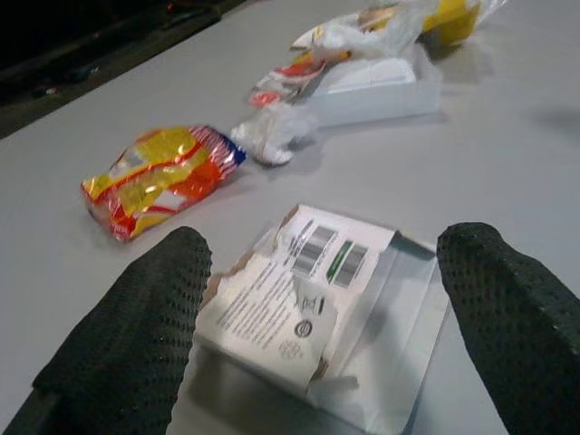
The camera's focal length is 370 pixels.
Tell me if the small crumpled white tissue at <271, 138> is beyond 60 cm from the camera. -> No.
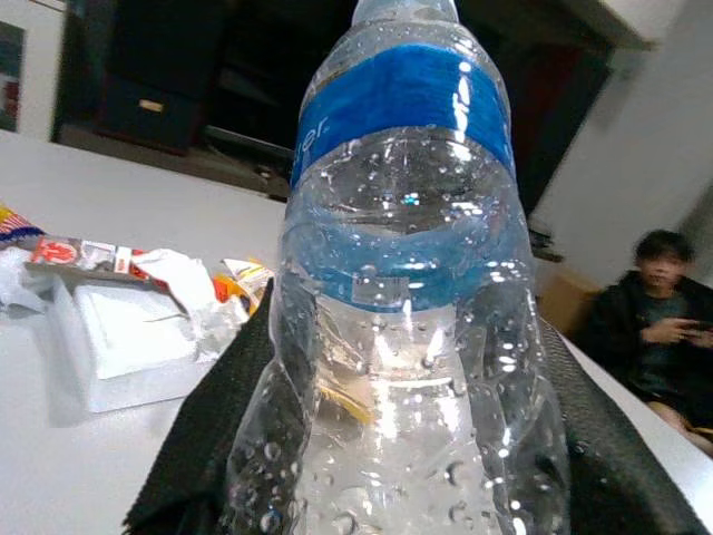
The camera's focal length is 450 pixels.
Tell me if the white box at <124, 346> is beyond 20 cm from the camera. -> Yes.
